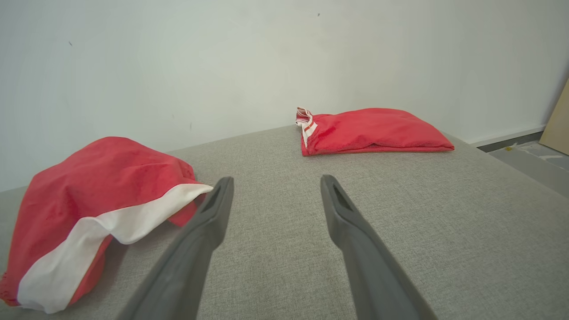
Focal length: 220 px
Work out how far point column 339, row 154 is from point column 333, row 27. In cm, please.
40.4 cm

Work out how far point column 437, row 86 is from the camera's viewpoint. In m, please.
0.661 m

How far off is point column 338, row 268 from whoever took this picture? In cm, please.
18.5 cm

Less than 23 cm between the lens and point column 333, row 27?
no

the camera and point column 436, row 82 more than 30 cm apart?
yes

